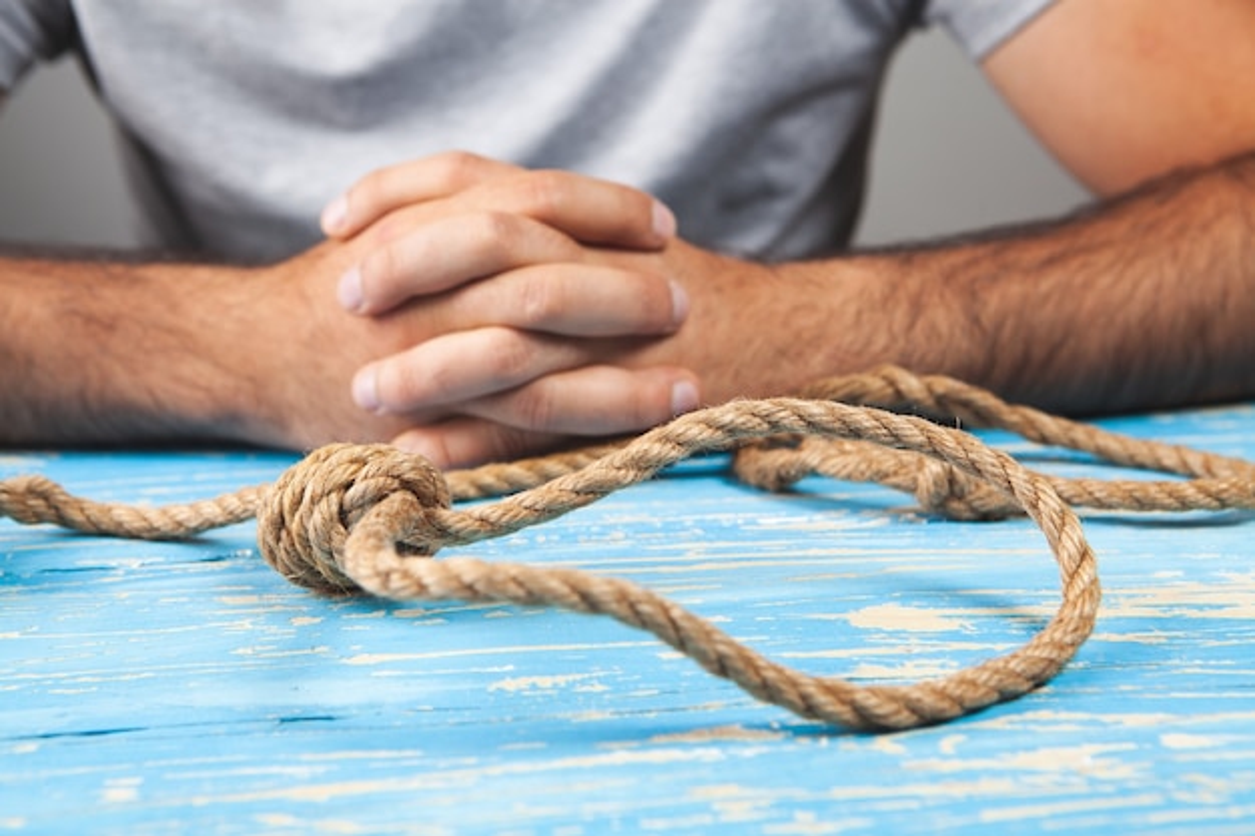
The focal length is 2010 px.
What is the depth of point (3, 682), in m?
0.513
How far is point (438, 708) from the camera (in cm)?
49.3
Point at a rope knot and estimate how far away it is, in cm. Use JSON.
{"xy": [341, 506], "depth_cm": 54.1}
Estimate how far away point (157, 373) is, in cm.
76.6
